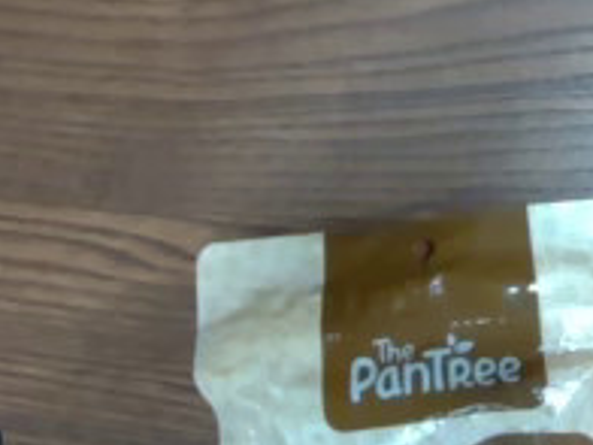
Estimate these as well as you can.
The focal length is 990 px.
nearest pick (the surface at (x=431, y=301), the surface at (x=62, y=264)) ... surface at (x=431, y=301)
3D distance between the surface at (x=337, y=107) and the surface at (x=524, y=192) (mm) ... 71
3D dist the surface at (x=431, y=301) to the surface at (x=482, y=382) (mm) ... 30
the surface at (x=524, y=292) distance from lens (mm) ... 309
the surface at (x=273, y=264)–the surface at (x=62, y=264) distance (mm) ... 77
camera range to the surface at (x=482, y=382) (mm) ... 306
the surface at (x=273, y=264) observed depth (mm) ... 340
